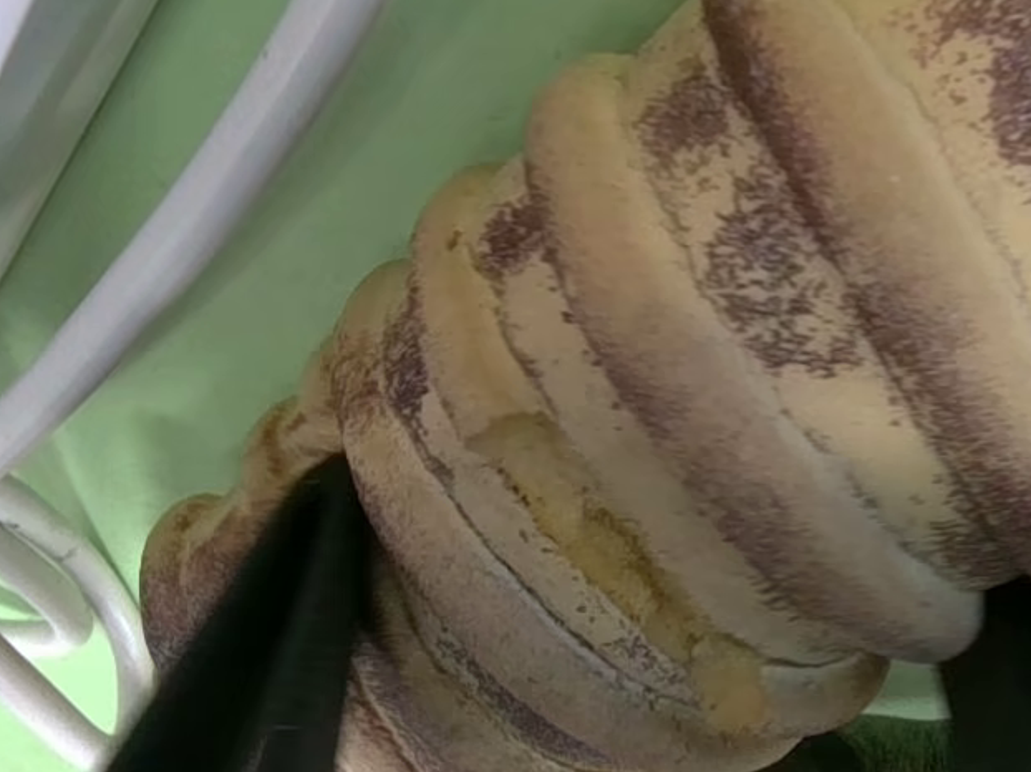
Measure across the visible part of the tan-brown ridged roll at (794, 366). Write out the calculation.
Actual span ≈ 5.7 cm
Edge pixels: (636, 51), (942, 659)
Span in pixels = √((942 − 636)² + (659 − 51)²) = 681 px
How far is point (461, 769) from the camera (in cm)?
11.5
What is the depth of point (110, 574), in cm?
18.3
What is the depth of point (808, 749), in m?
0.140
